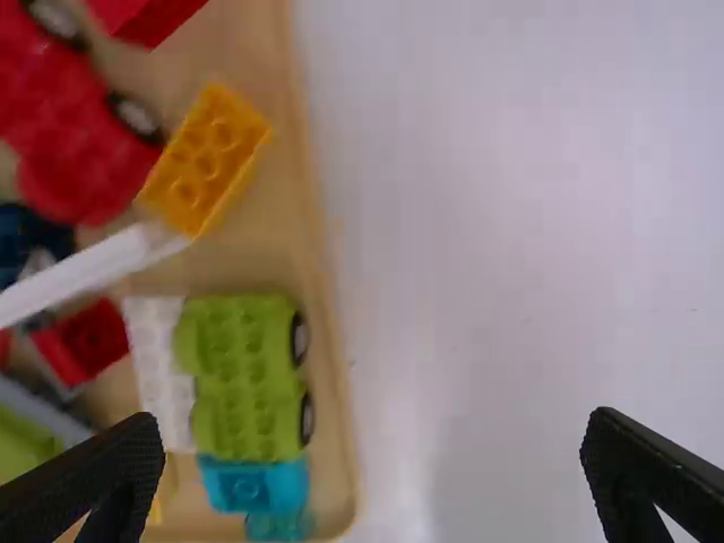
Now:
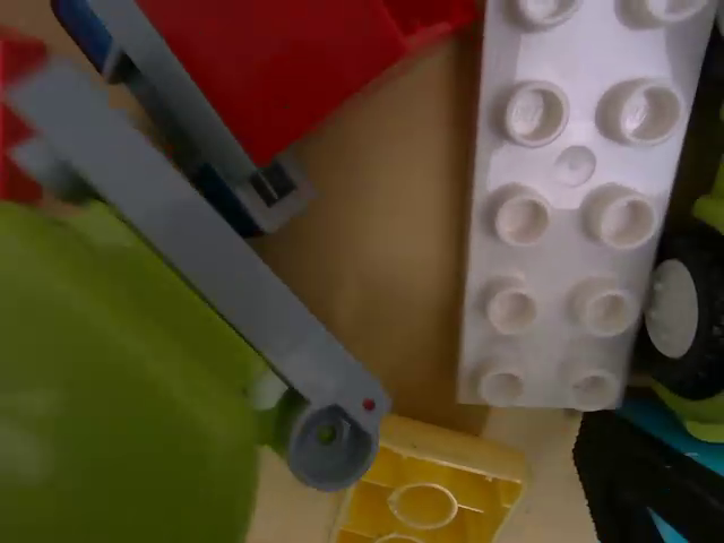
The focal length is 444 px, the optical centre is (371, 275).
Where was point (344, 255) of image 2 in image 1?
[113, 396]
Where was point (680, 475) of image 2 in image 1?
on the gripper
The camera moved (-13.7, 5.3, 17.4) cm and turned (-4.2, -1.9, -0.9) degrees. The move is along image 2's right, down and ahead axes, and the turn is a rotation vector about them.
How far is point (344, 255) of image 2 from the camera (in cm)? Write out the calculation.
Match in image 1: (113, 396)
Lens distortion: small
Without the rotation = (113, 396) rotated by (4.2, 1.9, 0.9) degrees = (135, 356)
Parallax in x = 135 - 344 = -209 px
Pixels from centre = 135 - 371 = -236 px
Depth = (focal length × move right - pixels from centre × move ahead) / parallax = (444 × (-13.7) - (-236) × 17.4) / (-209) = (-6082.8 - (-4106.4)) / (-209) = -1976.4 / (-209) = 9.5 cm
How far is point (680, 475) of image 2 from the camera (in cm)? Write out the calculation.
Match in image 1: it moves with the camera, so can't triangulate
Depth by eye ≈ 6.6 cm
